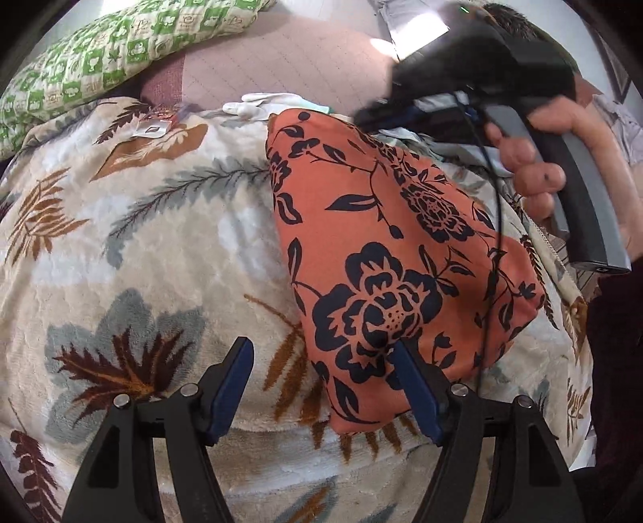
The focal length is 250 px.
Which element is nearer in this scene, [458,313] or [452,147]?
[458,313]

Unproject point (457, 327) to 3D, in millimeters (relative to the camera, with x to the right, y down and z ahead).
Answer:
(85, 32, 135)

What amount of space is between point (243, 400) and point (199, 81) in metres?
0.448

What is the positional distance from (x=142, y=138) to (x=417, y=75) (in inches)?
12.98

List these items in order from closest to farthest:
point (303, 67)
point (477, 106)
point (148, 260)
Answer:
point (477, 106) → point (148, 260) → point (303, 67)

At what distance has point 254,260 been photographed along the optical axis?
187 mm

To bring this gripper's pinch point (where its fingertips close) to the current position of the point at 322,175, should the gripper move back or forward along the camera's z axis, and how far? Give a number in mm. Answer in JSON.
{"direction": "forward", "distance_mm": 22}

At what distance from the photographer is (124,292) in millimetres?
138

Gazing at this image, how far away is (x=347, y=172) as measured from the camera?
15.4 cm

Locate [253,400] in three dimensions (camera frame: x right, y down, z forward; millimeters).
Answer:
(-40, 75, 131)

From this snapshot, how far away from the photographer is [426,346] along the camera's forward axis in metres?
0.125

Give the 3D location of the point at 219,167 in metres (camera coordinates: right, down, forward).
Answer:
(-0.108, -0.116, 0.229)

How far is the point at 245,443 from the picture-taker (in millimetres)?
114

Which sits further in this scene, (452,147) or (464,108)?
(452,147)

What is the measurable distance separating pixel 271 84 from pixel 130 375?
43.5 cm

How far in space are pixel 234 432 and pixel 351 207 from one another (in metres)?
0.152

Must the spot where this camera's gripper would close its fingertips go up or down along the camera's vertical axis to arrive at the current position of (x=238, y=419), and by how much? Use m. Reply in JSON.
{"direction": "down", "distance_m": 0.047}

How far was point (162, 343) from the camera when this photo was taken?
0.432 ft

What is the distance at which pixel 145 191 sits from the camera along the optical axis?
0.621 ft

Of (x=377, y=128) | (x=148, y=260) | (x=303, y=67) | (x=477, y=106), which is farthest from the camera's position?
(x=303, y=67)

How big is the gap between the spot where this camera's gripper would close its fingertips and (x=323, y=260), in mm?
44

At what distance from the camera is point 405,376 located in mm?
95

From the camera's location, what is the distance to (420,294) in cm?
13.1

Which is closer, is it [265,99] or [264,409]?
[264,409]

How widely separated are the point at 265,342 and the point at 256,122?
32.2 centimetres

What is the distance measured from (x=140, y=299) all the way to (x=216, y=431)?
12.9 cm

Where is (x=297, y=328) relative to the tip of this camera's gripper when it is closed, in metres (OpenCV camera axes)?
(-0.016, 0.002, 0.037)
